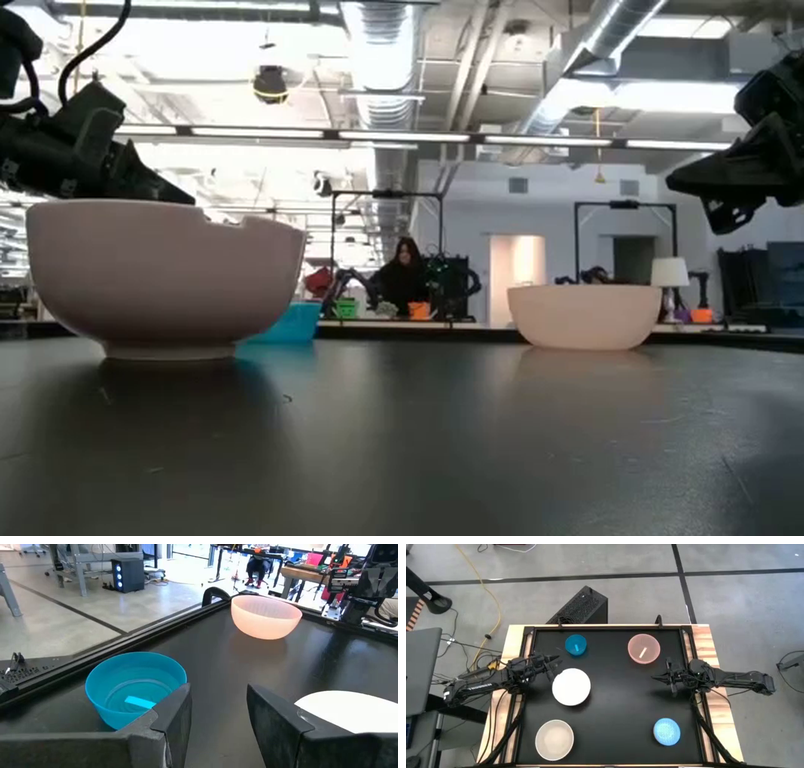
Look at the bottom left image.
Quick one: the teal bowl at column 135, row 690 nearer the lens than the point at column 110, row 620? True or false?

true

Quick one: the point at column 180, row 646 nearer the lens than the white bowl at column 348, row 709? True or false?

false

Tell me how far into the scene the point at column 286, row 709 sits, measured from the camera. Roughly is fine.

7 cm

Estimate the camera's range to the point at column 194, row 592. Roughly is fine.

329 cm

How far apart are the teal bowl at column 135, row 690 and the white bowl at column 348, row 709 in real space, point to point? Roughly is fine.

27 cm

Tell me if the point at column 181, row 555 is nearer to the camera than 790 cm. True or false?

true

